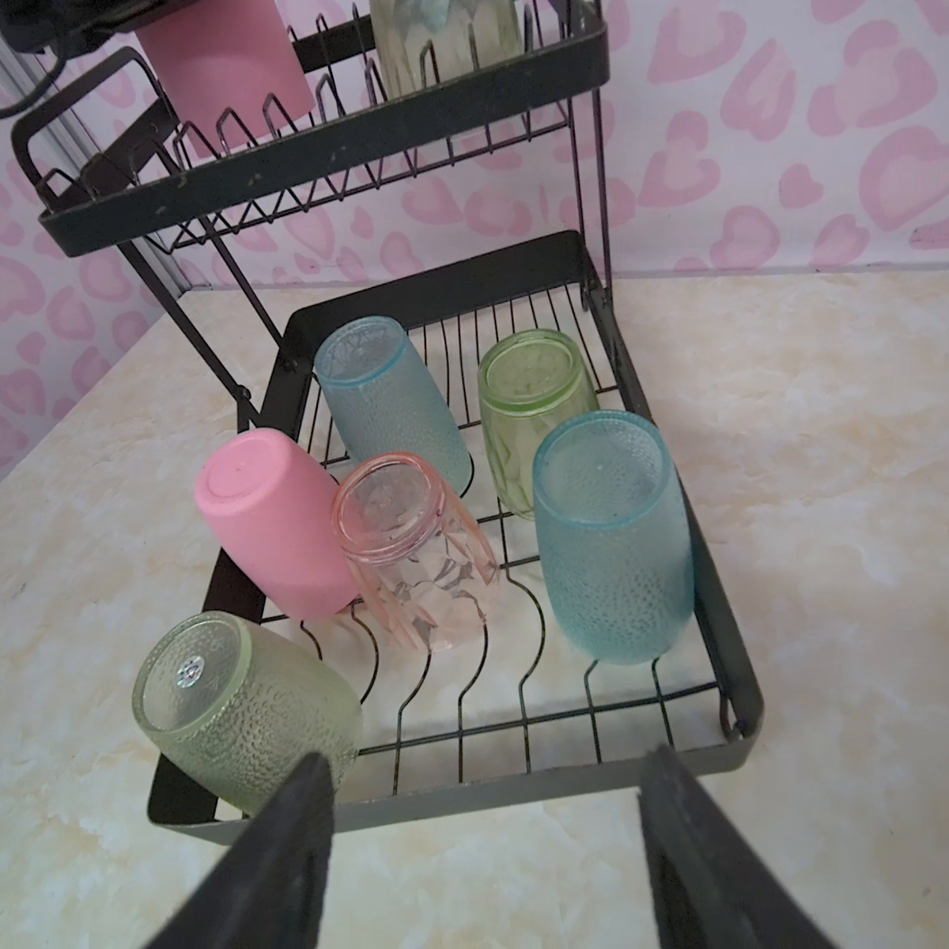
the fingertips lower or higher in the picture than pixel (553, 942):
higher
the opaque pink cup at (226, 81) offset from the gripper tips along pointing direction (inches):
10.2
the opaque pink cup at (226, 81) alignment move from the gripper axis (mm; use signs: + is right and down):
[-130, -135]
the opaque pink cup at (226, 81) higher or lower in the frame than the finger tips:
higher
